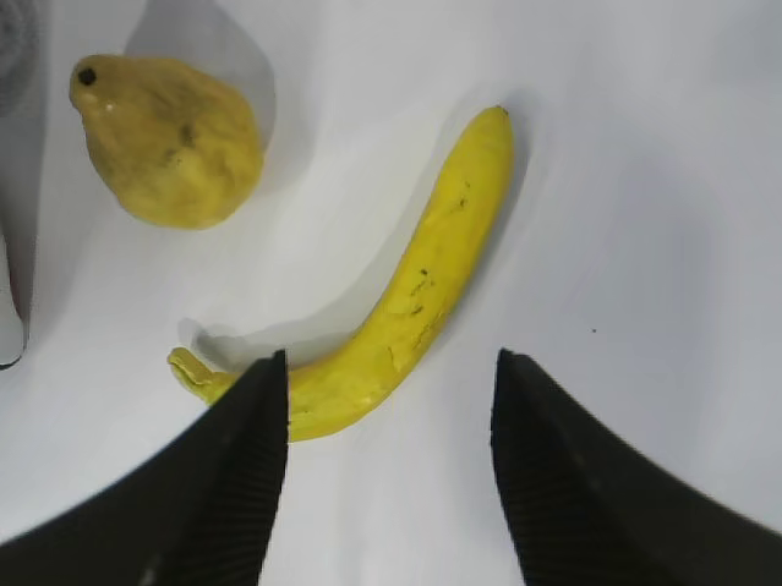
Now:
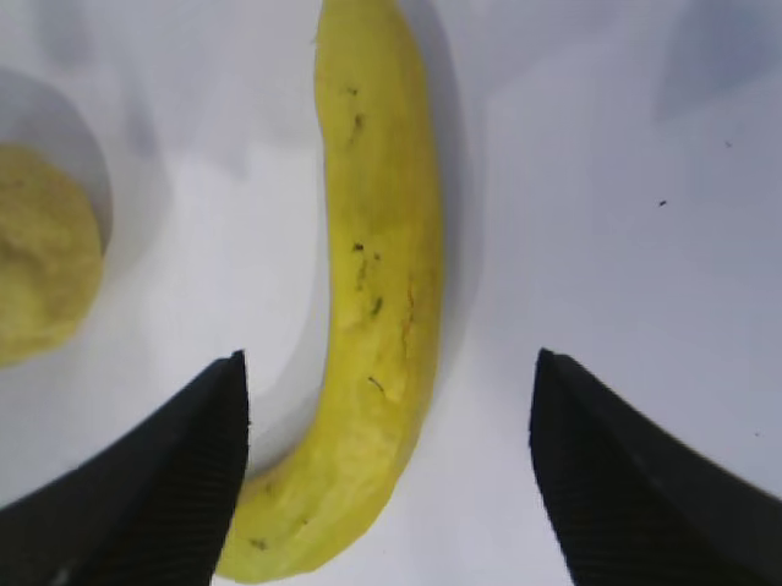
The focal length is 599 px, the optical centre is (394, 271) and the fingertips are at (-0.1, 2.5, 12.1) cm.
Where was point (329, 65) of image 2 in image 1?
[460, 162]
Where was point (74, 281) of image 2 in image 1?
[240, 196]
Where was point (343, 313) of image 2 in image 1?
[393, 303]
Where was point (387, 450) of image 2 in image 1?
[378, 394]
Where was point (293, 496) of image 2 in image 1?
[303, 393]
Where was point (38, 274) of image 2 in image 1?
[229, 187]
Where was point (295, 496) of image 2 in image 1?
[304, 394]
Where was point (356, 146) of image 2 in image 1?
[453, 215]
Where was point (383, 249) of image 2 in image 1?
[437, 281]
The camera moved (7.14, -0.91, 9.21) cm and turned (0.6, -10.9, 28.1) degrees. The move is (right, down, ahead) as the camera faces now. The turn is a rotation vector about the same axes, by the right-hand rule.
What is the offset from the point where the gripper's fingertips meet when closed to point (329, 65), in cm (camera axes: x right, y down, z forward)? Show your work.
In image 1: (460, 162)
Lens distortion: small
Without the rotation = (460, 162) rotated by (-0.6, 10.9, -28.1) degrees = (514, 118)
Parallax in x = 514 - 329 = 185 px
Pixels from centre = 514 - 394 = 120 px
Depth = (focal length × move right - pixels from centre × move ahead) / parallax = (599 × 7.14 - 120 × 9.21) / 185 = (4276.86 - 1105.2) / 185 = 3171.66 / 185 = 17.1 cm
Right of the camera = (x - centre x) × depth / focal length = (329 - 394) × 17.1 / 599 = -1.9 cm
Down from the camera = (y - centre y) × depth / focal length = (65 - 271) × 17.1 / 599 = -5.9 cm
Offset = (right, down, depth) - fingertips = (-1.9, -5.9, 17.1) - (-0.1, 2.5, 12.1) = (-1.8, -8.4, 5.0) cm
Is that point where the fingertips would close? no
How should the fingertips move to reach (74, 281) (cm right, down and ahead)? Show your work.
In image 1: (240, 196)
Lens distortion: small
Without the rotation = (240, 196) rotated by (-0.6, 10.9, -28.1) degrees = (338, 256)
Parallax in x = 338 - 74 = 264 px
Pixels from centre = 338 - 394 = -56 px
Depth = (focal length × move right - pixels from centre × move ahead) / parallax = (599 × 7.14 - (-56) × 9.21) / 264 = (4276.86 - (-515.76)) / 264 = 4792.62 / 264 = 18.2 cm
Right of the camera = (x - centre x) × depth / focal length = (74 - 394) × 18.2 / 599 = -9.7 cm
Down from the camera = (y - centre y) × depth / focal length = (281 - 271) × 18.2 / 599 = 0.3 cm
Offset = (right, down, depth) - fingertips = (-9.7, 0.3, 18.2) - (-0.1, 2.5, 12.1) = (-9.6, -2.2, 6.1) cm
Is that point where the fingertips would close? no
